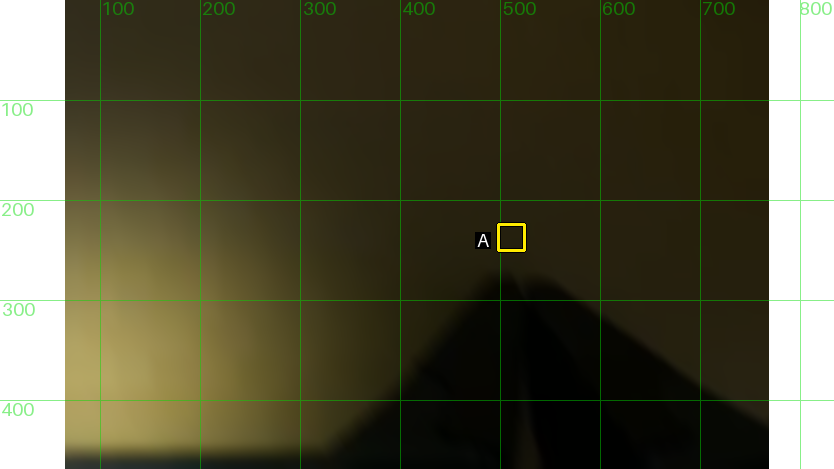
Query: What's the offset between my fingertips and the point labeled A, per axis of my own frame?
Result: left 2 millimetres / up 13 millimetres / forward 3 millimetres
